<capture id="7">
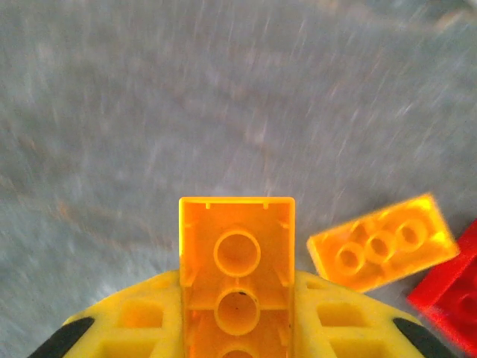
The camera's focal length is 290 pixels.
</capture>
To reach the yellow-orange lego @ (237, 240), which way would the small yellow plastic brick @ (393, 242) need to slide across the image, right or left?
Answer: Left.
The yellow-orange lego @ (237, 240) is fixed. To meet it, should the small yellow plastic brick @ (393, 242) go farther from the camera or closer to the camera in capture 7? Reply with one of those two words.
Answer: Closer.
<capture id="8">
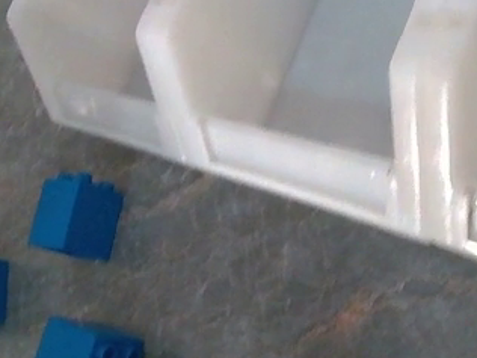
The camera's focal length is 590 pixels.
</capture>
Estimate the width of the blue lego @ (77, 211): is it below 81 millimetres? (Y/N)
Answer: Y.
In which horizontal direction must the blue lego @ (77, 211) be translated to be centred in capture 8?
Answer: Right.
